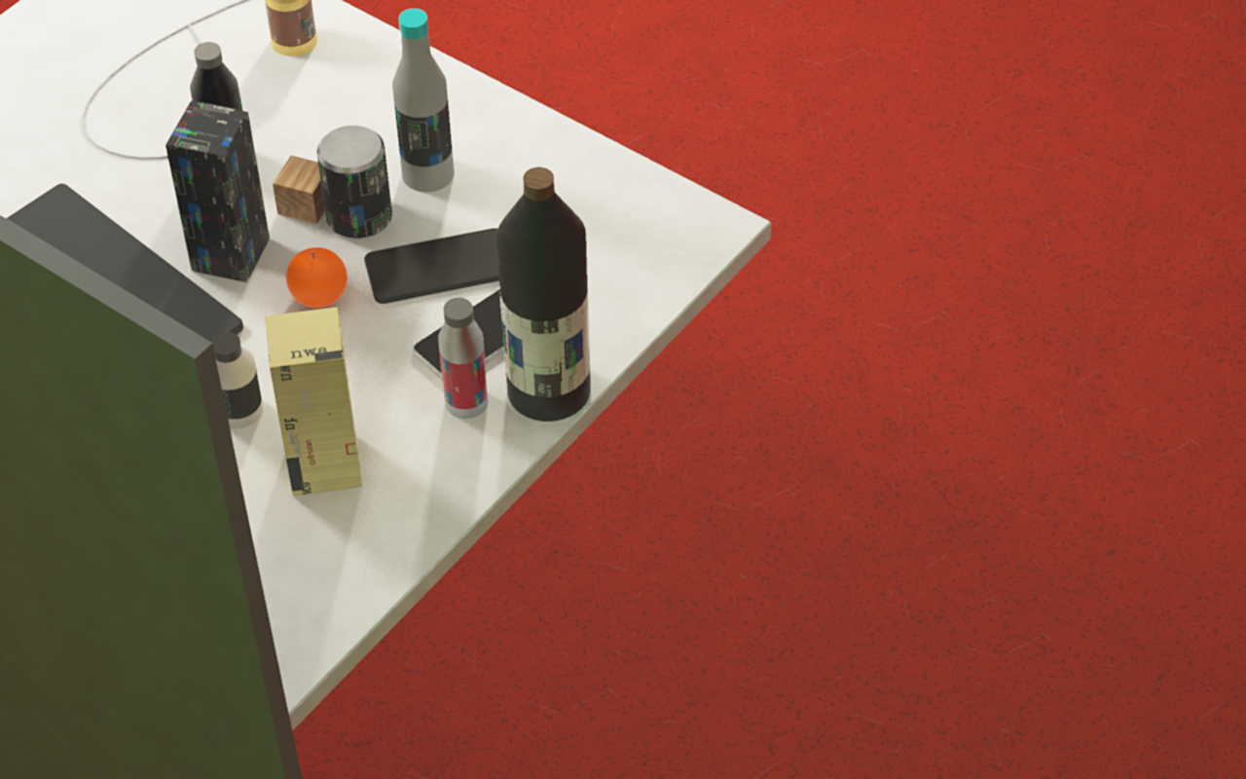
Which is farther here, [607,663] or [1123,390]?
[1123,390]

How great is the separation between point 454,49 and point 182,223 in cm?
125.2

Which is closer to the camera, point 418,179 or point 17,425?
point 17,425

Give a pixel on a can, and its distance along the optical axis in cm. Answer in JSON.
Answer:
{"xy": [354, 181], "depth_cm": 264.5}

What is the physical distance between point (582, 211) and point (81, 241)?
1.812 ft

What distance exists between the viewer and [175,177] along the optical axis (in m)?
2.577

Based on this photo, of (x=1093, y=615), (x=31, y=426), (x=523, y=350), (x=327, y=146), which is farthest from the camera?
(x=1093, y=615)

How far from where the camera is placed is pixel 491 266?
2.679 meters

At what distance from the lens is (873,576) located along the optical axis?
315.8 cm

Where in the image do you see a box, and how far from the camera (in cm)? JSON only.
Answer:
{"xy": [218, 190], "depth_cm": 257.3}

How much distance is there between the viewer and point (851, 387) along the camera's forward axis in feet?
11.038

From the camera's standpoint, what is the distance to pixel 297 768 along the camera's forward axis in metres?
2.364

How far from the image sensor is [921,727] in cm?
301.1

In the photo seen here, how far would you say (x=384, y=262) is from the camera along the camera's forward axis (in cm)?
268.4

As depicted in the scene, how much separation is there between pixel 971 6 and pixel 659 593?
4.040 feet

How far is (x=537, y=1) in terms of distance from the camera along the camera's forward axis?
3.884 m

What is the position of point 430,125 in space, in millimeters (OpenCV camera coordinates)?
(-210, -289, 2688)

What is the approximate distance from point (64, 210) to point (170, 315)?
0.685 feet

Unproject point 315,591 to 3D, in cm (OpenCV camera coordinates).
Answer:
(-30.1, 19.8, 241.1)
